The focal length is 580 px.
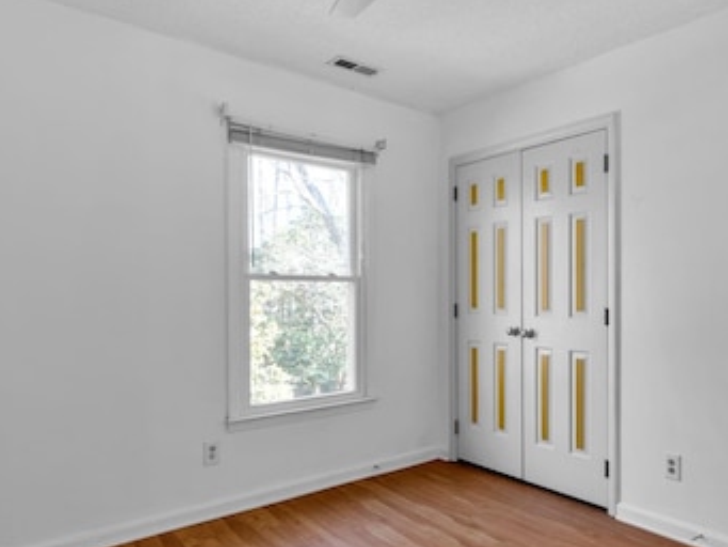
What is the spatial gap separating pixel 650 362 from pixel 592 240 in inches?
30.7

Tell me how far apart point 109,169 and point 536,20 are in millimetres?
2250

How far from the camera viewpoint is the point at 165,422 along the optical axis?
130 inches

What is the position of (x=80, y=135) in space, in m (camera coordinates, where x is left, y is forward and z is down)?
(1.32, 3.15, -0.66)

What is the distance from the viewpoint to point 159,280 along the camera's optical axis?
331 cm

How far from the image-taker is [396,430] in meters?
4.10

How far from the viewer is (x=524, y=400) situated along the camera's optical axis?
364cm

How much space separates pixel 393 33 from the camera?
10.1 feet

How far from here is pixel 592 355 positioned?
319 centimetres

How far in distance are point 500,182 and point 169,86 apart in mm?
2015

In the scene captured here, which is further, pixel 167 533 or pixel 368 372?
pixel 368 372

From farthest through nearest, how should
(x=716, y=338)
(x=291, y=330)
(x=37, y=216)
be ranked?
(x=291, y=330) > (x=37, y=216) > (x=716, y=338)

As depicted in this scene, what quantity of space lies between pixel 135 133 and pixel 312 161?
998 mm

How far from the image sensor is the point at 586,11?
269 cm

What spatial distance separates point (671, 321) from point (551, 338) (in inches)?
32.9

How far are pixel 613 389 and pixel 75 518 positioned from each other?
2770mm

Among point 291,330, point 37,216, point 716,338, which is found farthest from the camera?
point 291,330

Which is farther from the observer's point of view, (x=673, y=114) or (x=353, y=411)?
(x=353, y=411)

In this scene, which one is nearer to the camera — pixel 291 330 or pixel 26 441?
pixel 26 441

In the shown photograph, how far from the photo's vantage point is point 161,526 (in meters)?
3.24

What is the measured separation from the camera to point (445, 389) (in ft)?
14.1

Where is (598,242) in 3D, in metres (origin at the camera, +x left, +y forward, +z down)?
(-1.36, 3.17, -0.18)

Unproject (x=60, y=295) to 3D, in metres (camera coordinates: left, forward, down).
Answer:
(1.38, 3.07, 0.11)
